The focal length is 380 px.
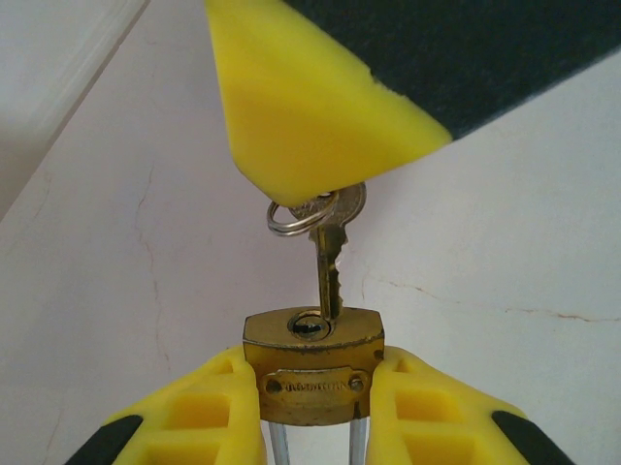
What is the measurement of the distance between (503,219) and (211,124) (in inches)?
10.95

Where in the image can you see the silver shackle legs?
(278, 447)

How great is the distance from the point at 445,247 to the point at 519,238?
0.132ft

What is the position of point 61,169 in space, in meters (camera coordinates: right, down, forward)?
(-0.304, -0.077, 0.461)

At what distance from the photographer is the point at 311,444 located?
215 millimetres

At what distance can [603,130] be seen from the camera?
0.22 m

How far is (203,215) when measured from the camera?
0.33m

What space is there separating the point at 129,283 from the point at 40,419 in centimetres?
12.8

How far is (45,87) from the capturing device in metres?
0.49

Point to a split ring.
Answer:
[288, 232]

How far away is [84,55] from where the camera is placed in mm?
521

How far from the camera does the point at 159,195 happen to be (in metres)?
0.36

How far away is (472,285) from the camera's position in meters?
0.21

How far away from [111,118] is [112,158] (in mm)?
70

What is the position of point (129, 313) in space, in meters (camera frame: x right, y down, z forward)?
(-0.151, 0.068, 0.315)

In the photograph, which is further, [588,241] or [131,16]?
[131,16]

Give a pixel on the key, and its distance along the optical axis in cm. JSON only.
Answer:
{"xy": [329, 264], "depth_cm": 8.3}

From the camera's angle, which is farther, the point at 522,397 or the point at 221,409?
the point at 522,397

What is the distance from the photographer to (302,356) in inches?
3.12

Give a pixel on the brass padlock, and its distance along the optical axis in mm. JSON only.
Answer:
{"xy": [312, 370], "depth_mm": 80}

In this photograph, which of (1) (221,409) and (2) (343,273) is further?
(2) (343,273)
